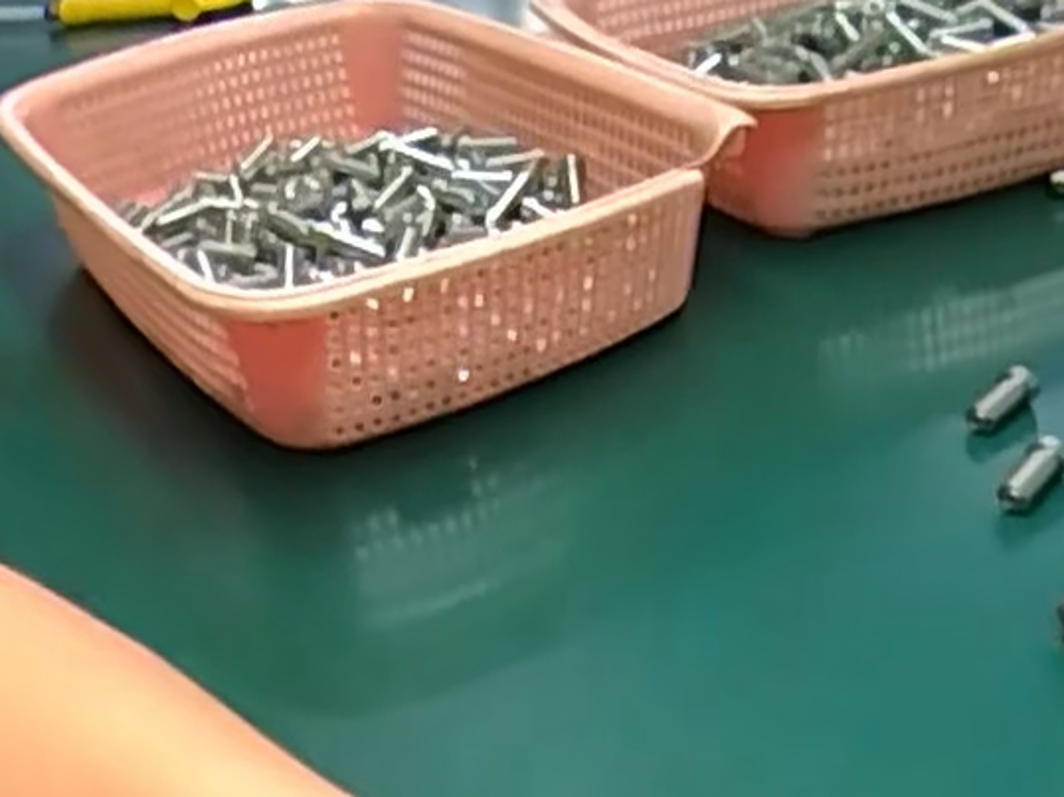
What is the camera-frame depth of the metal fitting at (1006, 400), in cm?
43.3
